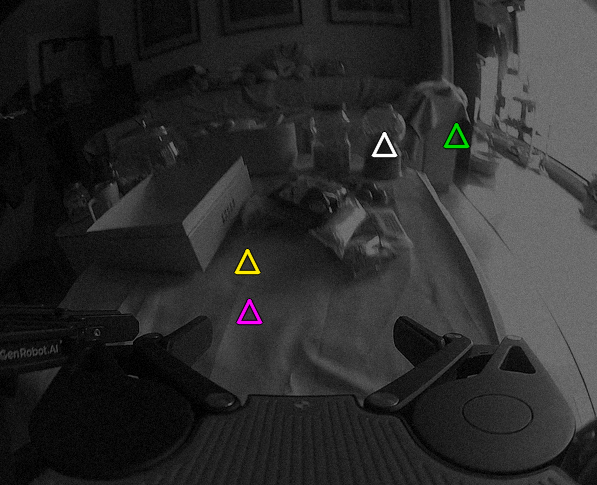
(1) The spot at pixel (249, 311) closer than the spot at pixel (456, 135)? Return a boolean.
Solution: True
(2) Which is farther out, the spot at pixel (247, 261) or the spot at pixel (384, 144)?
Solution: The spot at pixel (384, 144).
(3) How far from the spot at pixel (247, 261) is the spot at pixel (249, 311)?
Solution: 8.3 cm.
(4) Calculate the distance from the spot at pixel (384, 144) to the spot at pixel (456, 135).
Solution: 132.1 cm.
